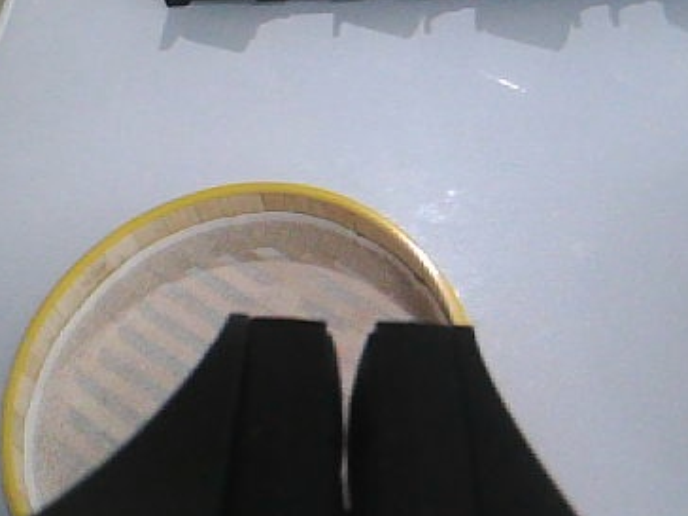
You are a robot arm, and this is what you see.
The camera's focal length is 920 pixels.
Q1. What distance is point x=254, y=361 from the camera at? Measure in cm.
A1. 10.3 cm

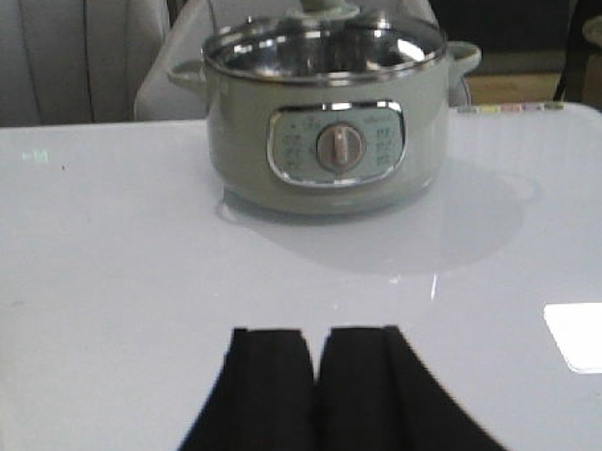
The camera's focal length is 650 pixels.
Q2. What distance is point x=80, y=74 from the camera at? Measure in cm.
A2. 149.6 cm

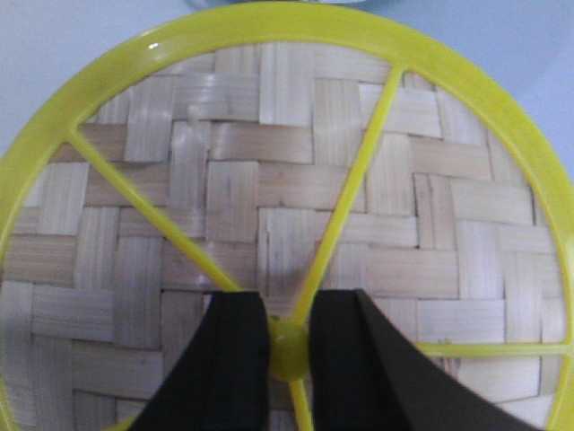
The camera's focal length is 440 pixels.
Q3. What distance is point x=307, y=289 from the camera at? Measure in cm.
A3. 13.6 cm

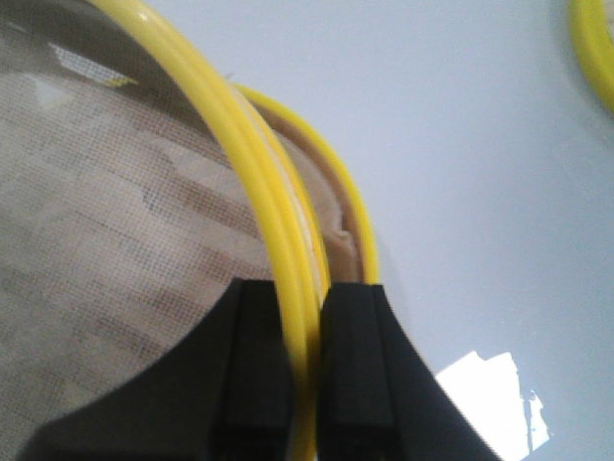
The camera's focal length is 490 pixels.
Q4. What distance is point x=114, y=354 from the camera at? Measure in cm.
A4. 14.0 cm

